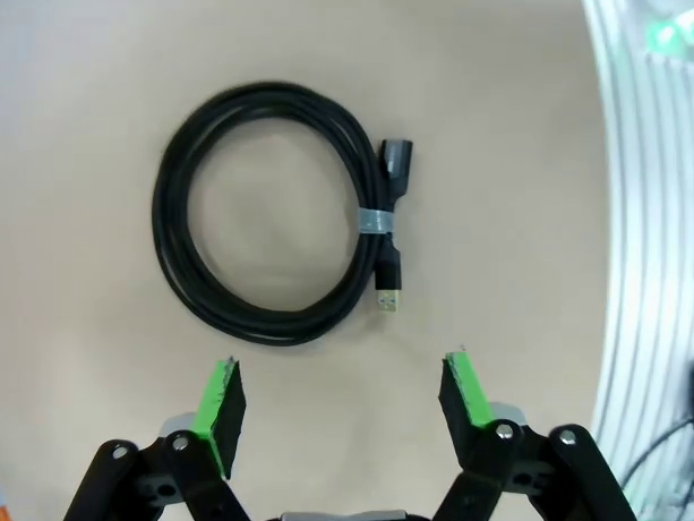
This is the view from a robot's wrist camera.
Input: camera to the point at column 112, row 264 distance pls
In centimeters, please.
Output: ~25.7 centimeters
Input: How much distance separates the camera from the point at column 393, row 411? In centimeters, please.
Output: ~24.7 centimeters
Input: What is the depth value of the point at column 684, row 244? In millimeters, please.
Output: ~355 millimeters
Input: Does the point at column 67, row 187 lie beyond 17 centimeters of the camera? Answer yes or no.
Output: yes
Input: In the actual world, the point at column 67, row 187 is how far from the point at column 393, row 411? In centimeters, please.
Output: ~28.3 centimeters
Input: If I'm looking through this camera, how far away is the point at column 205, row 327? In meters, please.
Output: ~0.254 meters
